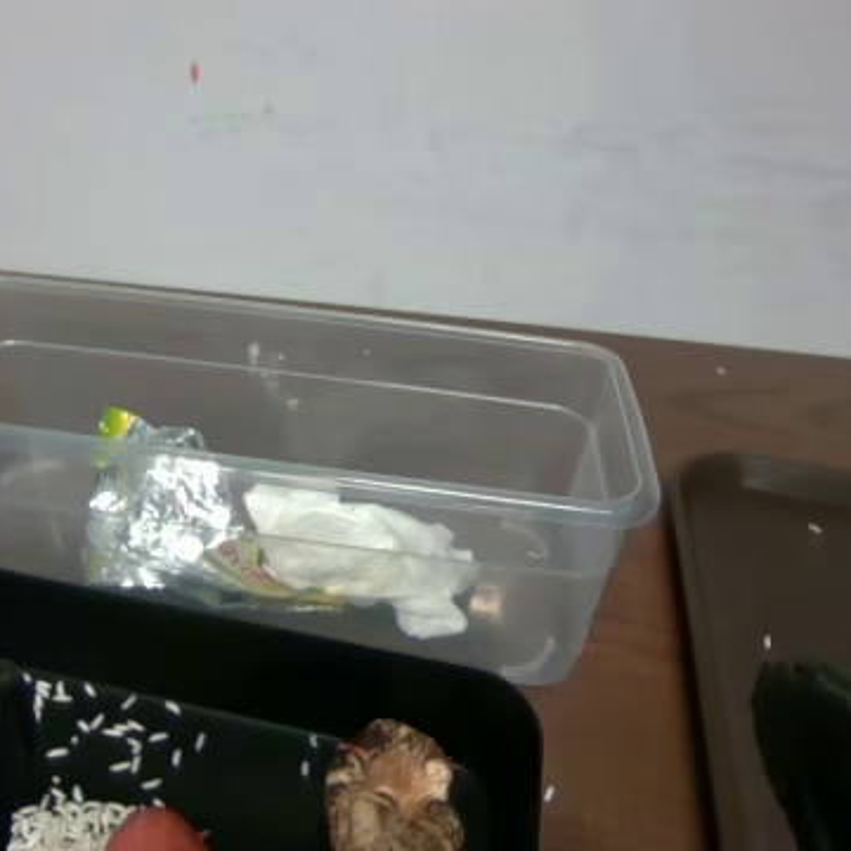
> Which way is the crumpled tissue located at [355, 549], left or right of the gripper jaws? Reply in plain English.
My answer: left.
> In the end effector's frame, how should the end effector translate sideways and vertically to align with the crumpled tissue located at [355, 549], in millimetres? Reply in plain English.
Aligning the claw with the crumpled tissue located at [355, 549] in gripper coordinates takes 15 mm to the left and 93 mm down.
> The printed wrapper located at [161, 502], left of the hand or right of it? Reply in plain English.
Easy: left.
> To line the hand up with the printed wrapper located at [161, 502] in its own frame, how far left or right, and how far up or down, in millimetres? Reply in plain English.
Move the gripper 86 mm to the left and 77 mm down.
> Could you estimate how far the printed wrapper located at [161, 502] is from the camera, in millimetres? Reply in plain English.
I'd say 282 mm.
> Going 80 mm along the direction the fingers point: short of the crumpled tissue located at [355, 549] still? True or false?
True
